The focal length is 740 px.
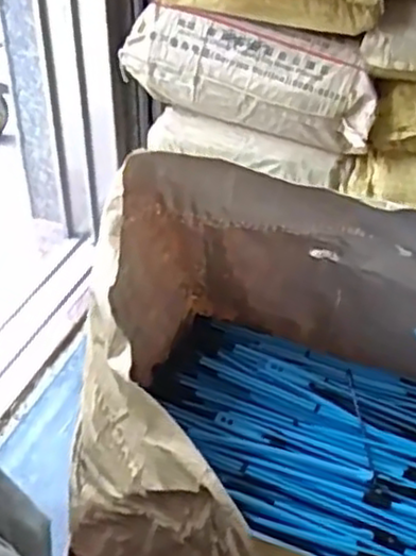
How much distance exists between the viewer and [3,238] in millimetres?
2114

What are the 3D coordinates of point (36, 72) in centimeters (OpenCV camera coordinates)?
(-32.7, -40.1, 147.2)

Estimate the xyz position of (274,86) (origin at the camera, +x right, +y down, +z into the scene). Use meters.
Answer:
(0.116, -0.333, 1.259)

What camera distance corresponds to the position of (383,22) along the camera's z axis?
118.1 cm

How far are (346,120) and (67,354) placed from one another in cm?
67.4

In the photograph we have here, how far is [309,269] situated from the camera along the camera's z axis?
0.661 meters

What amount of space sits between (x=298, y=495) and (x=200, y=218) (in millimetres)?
237

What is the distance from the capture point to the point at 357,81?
4.026 feet

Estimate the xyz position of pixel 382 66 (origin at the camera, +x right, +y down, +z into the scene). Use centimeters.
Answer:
(29.9, -36.3, 121.4)

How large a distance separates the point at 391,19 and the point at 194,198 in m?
0.734

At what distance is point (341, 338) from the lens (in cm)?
70.6

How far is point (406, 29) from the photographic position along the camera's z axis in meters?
1.166

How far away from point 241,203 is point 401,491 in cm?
26.0

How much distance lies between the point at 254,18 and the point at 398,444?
0.876 m

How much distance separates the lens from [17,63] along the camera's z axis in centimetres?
148.5

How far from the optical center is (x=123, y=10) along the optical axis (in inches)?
51.23

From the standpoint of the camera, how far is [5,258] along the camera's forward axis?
2.139 m
